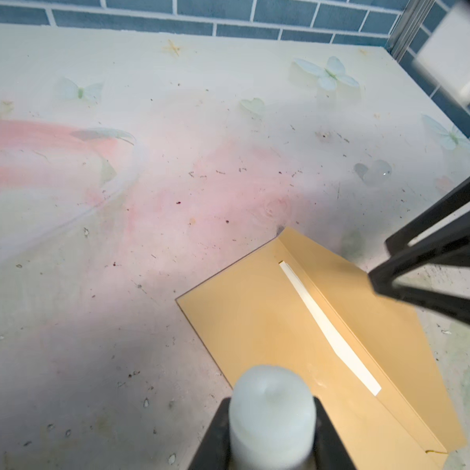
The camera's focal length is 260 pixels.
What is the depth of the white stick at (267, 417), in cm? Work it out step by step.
Physical span ≈ 2.4 cm
Edge pixels: (228, 417), (315, 417)
Span in pixels = 315 - 228 = 87 px
Distance = focal length * physical span / span in pixels = 260 * 2.4 / 87 = 7.2 cm
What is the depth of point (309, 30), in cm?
49.8
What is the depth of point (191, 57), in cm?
36.8
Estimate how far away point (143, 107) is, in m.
0.300
